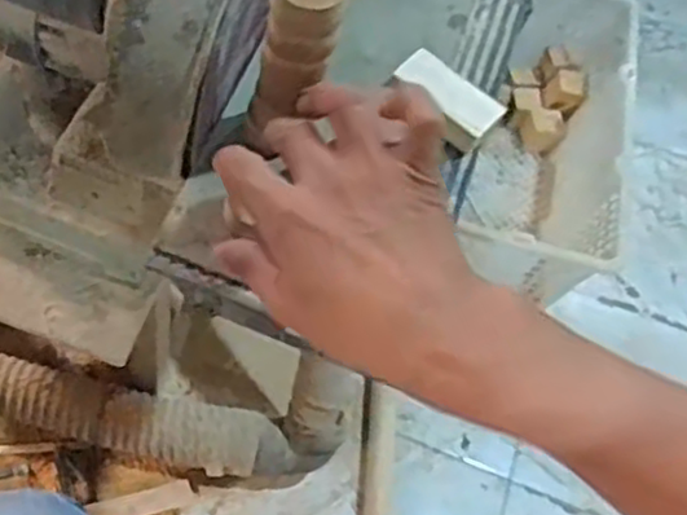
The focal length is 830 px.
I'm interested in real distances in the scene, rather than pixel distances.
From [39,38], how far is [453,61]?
1.219ft

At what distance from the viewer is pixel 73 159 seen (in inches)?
26.83

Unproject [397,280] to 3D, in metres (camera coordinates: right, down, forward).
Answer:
(0.018, 0.010, 0.358)

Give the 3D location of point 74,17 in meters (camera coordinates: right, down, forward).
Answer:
(-0.189, -0.169, 0.560)

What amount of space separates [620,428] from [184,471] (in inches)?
24.30

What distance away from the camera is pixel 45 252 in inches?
29.74

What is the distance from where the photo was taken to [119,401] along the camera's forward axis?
0.89m

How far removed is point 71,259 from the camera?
29.58 inches

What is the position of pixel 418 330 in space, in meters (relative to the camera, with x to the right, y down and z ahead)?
(0.026, 0.030, 0.352)

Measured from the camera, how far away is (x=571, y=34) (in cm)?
128.3

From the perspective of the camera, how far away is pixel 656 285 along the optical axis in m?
1.23

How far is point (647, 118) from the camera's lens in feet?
4.60

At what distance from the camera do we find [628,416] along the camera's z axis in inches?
14.42

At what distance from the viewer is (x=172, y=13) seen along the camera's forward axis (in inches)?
18.24

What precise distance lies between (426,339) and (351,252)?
46 mm

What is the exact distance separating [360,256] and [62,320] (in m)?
0.46
